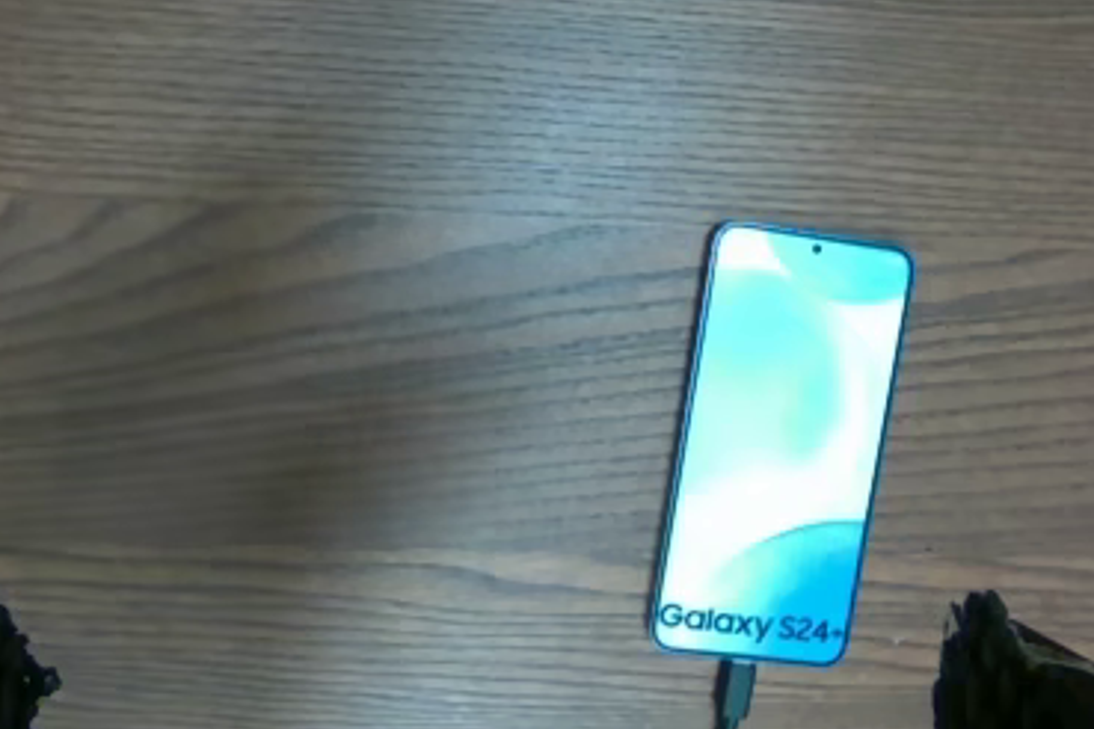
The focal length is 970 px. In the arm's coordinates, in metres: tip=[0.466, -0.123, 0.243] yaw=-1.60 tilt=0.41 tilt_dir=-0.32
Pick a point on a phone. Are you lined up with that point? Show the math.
Phone: pixel (807, 291)
Where the gripper would land: (408, 366)
Offset right in the picture ≈ 0.140 m
Offset up in the picture ≈ 0.027 m
Picture right, in the arm's axes = (cos(yaw), sin(yaw)) = (cos(-1.60), sin(-1.60)) = (-0.029, -1.000)
Picture up, in the arm's axes = (-sin(yaw), cos(yaw)) = (1.000, -0.029)
Move = offset right × picture right + offset up × picture up = 0.140 × (-0.029, -1.000) + 0.027 × (1.000, -0.029) = (0.023, -0.141) m
Goal = tip + move = (0.466, -0.123) + (0.023, -0.141) = (0.489, -0.264) m
Length of the move = √(0.023² + (-0.141)²) = 0.143 m
Lined up (within 0.02 m)? 0.143 ≥ 0.02, so no
